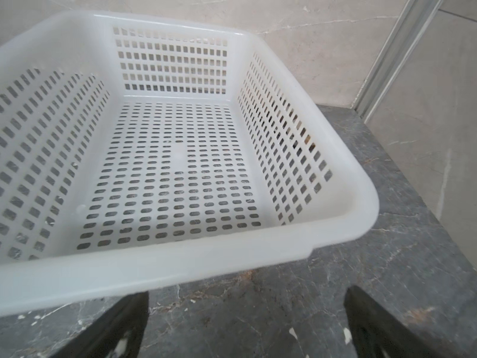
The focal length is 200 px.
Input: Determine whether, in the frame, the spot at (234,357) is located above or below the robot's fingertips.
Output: Below
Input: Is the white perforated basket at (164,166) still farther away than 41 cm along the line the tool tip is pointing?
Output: Nope
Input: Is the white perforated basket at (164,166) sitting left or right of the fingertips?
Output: Left
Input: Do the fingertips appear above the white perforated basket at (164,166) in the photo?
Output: Nope
